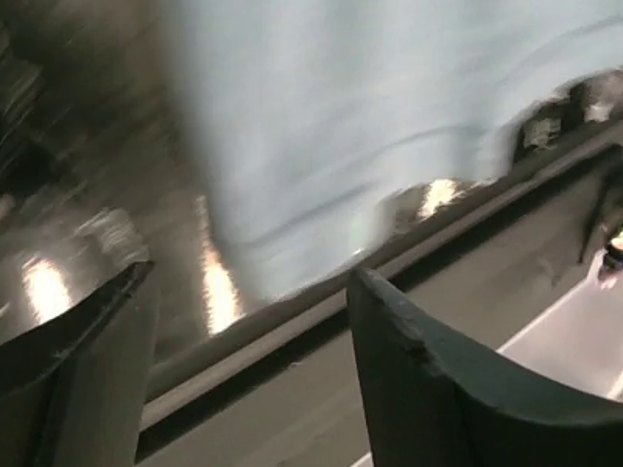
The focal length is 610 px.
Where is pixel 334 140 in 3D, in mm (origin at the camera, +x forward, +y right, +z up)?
(196, 7, 30)

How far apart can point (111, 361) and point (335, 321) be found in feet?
0.544

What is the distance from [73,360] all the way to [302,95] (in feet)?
0.370

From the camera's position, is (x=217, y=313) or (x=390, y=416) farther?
(x=217, y=313)

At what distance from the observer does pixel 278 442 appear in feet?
0.916

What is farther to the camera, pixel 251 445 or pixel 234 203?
pixel 251 445

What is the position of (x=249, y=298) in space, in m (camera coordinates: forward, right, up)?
(0.211, -0.022, -0.022)

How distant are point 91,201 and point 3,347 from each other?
63 millimetres

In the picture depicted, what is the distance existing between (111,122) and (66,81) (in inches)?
0.61

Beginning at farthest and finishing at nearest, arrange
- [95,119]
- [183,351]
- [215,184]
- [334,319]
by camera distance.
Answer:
[334,319] → [183,351] → [215,184] → [95,119]

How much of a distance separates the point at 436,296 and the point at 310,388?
0.086 metres

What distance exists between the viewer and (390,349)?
0.356 ft

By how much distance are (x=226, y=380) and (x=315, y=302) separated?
0.149 feet

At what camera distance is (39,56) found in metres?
0.118

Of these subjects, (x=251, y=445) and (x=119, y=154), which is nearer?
(x=119, y=154)

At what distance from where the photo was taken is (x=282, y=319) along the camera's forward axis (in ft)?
0.767

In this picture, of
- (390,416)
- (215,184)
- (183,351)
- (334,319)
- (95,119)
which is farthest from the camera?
(334,319)

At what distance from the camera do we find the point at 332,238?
226 mm

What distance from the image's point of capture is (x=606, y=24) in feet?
0.929

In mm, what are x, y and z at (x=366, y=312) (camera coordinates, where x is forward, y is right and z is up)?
(131, 11, -17)

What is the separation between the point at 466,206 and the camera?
0.286 metres

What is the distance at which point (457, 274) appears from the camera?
1.047 feet

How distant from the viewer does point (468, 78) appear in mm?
229
